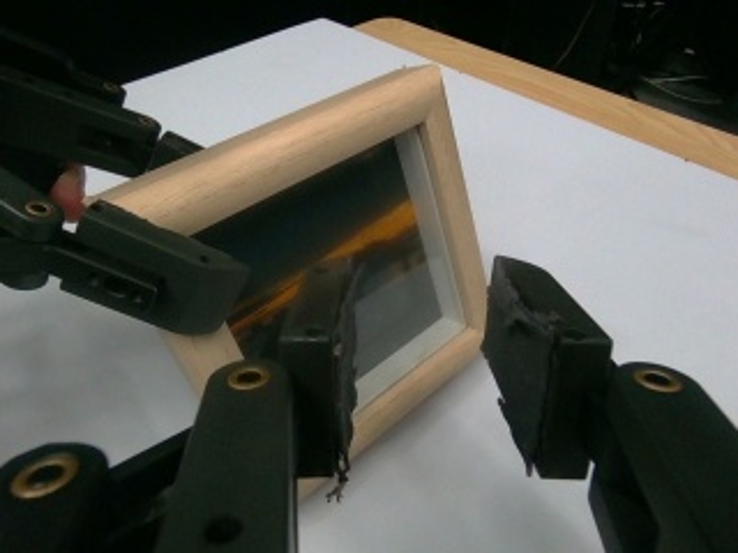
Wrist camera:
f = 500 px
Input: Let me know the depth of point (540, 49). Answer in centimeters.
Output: about 137.7 cm
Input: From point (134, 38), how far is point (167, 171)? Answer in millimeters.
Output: about 755 mm
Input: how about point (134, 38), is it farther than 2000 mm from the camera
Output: no
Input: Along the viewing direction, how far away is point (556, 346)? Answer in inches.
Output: about 2.8 in
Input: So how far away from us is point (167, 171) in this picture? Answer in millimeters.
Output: about 139 mm
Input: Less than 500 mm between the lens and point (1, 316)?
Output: yes
